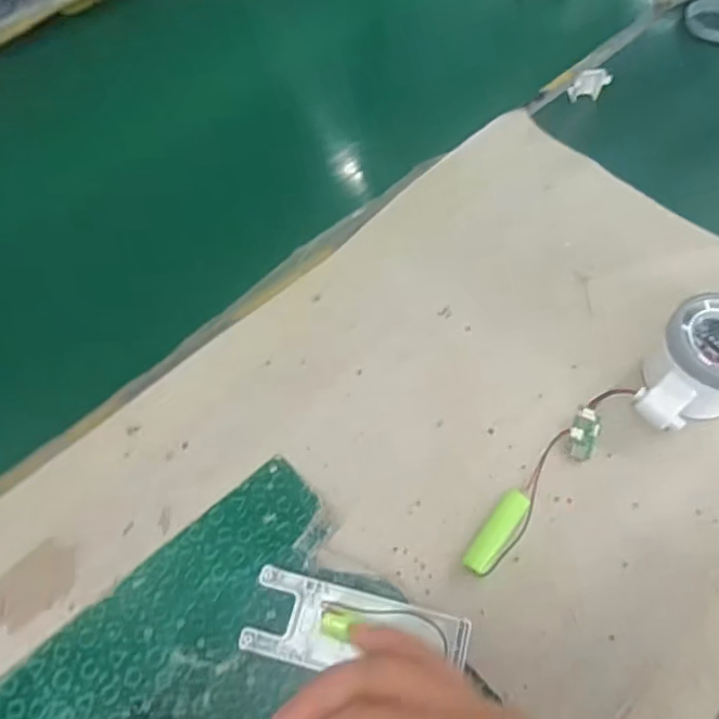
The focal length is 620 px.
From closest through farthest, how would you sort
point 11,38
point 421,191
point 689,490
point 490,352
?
point 689,490, point 490,352, point 421,191, point 11,38

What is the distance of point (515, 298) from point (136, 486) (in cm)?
26.4

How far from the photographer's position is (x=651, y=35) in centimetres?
55.7

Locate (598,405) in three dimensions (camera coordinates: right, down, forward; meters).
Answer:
(0.142, 0.027, 0.360)

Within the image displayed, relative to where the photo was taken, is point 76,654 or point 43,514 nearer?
point 76,654

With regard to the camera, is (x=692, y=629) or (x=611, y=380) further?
(x=611, y=380)

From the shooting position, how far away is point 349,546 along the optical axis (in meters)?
0.33

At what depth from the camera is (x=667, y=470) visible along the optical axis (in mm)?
345

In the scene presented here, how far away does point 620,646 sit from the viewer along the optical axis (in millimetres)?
296

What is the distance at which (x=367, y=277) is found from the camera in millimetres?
417

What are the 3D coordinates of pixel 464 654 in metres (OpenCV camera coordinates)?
(0.049, 0.138, 0.287)

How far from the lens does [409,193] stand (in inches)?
17.77

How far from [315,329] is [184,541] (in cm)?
14.9

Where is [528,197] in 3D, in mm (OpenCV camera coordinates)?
(127, -121, 457)

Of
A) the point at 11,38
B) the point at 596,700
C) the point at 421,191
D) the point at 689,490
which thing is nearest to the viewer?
the point at 596,700

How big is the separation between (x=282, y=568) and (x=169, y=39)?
66.5 centimetres

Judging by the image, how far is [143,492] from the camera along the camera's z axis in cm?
34.6

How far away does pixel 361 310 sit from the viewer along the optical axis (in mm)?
405

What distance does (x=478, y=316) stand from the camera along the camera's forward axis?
1.331ft

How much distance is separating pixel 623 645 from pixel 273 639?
170mm

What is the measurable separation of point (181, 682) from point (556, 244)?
35.7cm

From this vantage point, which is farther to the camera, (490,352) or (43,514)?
(490,352)

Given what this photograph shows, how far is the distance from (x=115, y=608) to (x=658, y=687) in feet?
0.88
